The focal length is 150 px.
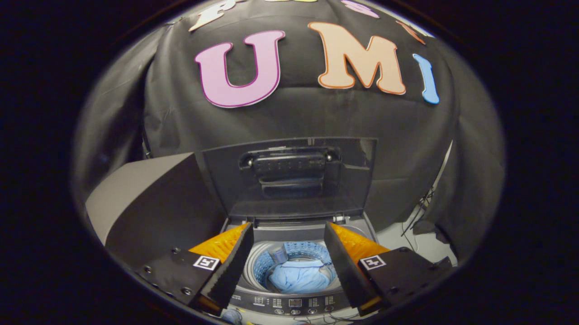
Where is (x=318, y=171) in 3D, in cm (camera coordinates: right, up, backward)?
(4.8, -0.7, -27.6)

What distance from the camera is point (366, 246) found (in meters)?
0.086

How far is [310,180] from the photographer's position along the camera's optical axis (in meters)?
0.291

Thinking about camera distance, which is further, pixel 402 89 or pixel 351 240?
pixel 402 89

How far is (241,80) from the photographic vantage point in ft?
1.136

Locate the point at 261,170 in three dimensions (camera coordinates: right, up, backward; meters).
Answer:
(-0.060, -0.005, -0.277)

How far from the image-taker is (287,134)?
0.449m

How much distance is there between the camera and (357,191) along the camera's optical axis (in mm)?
311

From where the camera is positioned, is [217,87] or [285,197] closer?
[285,197]

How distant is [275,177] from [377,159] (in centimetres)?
40.4

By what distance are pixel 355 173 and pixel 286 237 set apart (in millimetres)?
240

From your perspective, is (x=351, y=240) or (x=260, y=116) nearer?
(x=351, y=240)

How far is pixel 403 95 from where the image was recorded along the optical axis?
333 mm

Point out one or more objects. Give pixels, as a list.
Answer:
- grey slanted panel (144, 202)
- top-loading washing machine (289, 304)
- round drum (296, 248)

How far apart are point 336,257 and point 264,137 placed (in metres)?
0.433

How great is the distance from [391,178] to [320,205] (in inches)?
16.20

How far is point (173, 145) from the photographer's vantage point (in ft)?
1.430

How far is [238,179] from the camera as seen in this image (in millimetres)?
295
